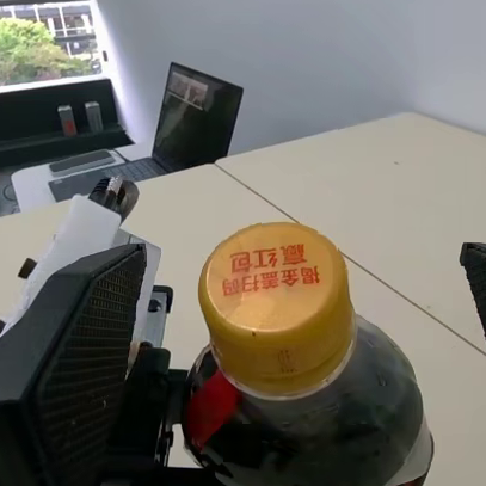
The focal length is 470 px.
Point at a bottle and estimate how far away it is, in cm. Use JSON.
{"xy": [303, 405], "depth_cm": 9.2}
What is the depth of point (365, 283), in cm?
41.7
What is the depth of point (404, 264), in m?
0.439
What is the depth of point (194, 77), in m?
0.993
